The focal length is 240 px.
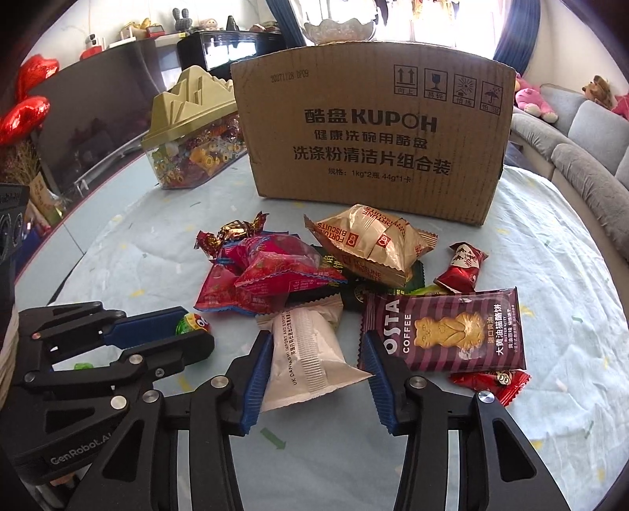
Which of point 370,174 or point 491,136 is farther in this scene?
point 370,174

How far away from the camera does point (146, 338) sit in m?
0.114

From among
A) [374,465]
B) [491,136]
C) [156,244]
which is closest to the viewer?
[374,465]

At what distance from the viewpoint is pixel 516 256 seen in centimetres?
16.1

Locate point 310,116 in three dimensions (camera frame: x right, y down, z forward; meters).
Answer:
(-0.006, -0.124, 0.167)

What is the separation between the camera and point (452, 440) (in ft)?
0.281

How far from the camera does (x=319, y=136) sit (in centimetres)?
17.9

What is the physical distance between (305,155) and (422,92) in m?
0.114

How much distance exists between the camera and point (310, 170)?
207mm

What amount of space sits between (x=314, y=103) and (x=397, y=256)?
0.137 meters

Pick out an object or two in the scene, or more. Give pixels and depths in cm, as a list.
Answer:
- purple Costa biscuit packet [448, 334]: 10.7 cm
- white packet [311, 354]: 9.4 cm

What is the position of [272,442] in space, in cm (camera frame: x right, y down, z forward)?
(-2.3, 8.6, 9.8)

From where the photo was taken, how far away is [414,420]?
0.203 ft

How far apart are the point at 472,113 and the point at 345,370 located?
184mm

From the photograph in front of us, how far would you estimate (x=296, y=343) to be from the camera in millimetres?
99

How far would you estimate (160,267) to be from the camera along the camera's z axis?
0.650 ft

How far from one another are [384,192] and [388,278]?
0.115 m

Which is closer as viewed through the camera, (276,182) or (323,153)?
(323,153)
